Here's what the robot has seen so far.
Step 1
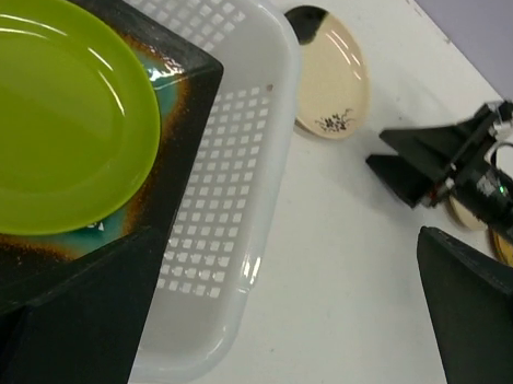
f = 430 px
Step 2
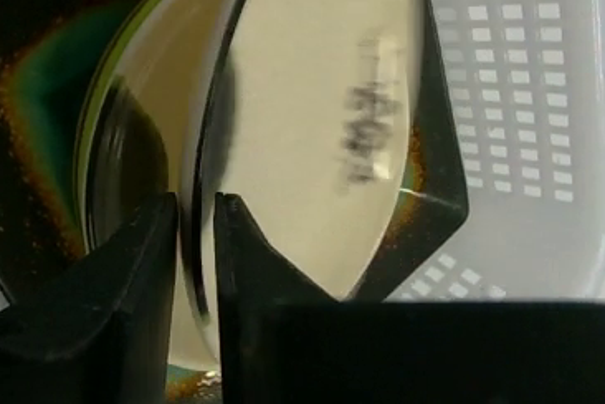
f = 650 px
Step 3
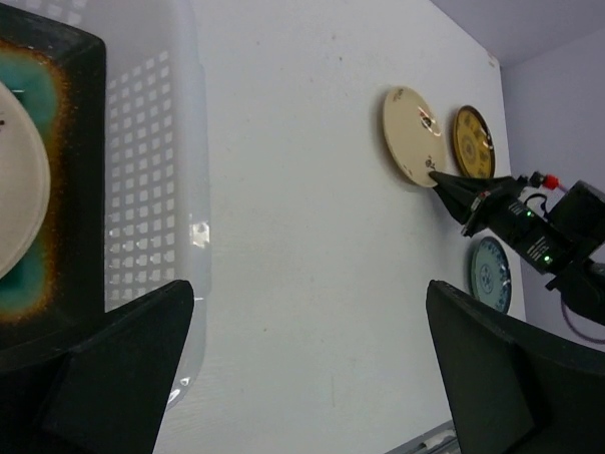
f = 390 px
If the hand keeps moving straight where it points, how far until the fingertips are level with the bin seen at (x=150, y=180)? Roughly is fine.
96 millimeters

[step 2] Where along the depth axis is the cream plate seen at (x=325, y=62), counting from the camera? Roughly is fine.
213 millimeters

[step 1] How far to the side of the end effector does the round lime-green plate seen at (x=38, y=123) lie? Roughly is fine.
Left: 157 millimeters

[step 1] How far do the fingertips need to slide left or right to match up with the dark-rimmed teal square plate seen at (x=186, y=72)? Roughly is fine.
Left: 85 millimeters

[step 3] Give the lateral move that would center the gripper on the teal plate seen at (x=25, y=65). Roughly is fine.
Left: 168 millimeters

